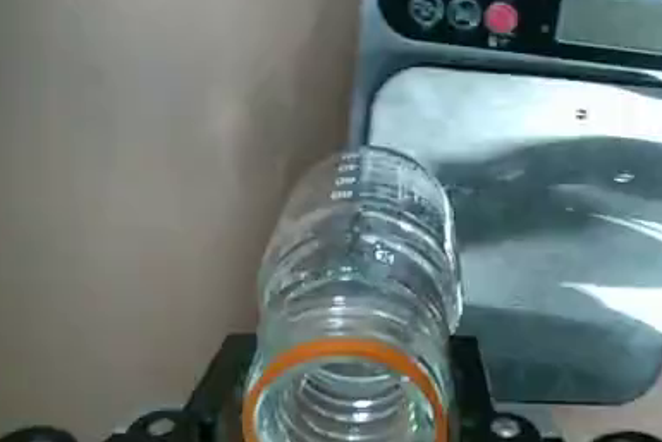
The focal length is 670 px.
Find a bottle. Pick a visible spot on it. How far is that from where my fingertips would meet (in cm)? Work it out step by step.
Where the fingertips would meet: at (354, 368), depth ≈ 15.6 cm
Bottle: at (346, 405), depth ≈ 14.4 cm
Ahead = object depth − fingertip depth = 14.4 − 15.6 = -1.2 cm
Right of the fingertips ≈ -0.1 cm
Down from the fingertips ≈ 0.4 cm
Distance = √(ahead² + right² + down²) = √((-1.2)² + (-0.1)² + 0.4²) = 1.3 cm
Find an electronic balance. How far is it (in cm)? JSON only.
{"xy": [542, 64], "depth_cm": 26.0}
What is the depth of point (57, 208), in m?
0.280
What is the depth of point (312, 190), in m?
0.196
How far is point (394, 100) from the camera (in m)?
0.255
